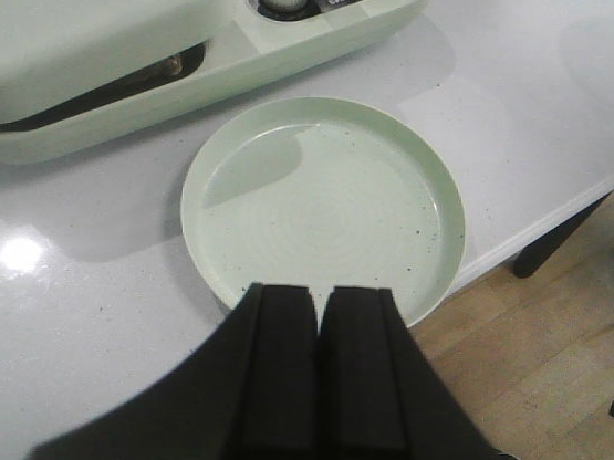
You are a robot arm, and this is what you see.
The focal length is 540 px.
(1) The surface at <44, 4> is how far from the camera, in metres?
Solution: About 0.290 metres
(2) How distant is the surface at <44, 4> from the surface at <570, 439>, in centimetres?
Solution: About 115.2 centimetres
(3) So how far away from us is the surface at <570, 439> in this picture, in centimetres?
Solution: About 107.7 centimetres
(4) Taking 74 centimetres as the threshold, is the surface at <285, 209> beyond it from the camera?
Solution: Nope
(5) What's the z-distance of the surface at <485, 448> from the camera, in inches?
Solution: About 2.9 inches
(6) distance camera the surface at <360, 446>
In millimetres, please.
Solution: About 71 millimetres
